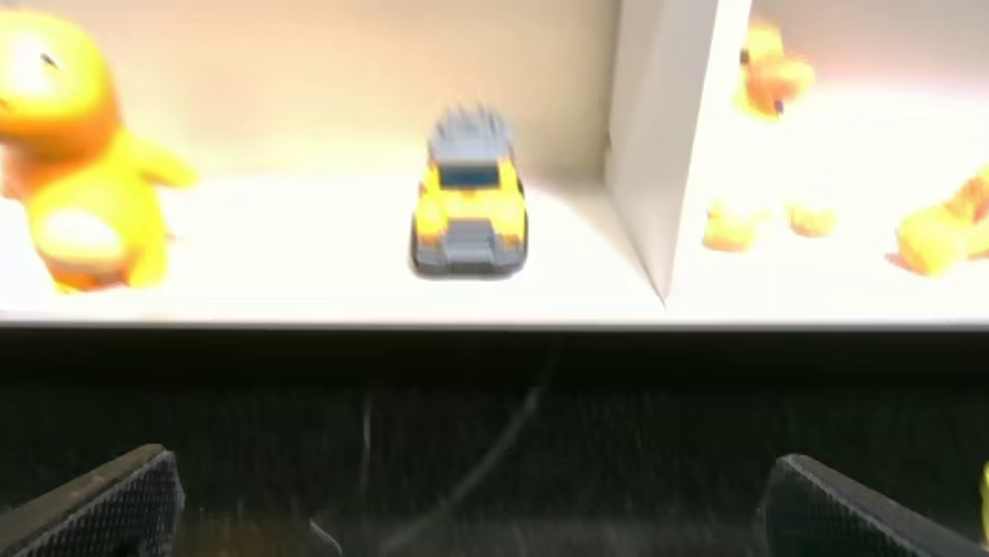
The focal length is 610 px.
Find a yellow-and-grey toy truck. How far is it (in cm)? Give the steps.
Pixel: (470, 214)
Edges: (418, 192), (523, 192)
Size in pixels = 523 − 418 = 105 px
Real size ≈ 5.6 cm
Distance from the camera = focal length × real size / size in pixels = 610 × 5.6 / 105 = 32.5 cm
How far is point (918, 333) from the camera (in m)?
0.446
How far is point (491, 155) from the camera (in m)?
0.324
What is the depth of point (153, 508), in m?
0.094
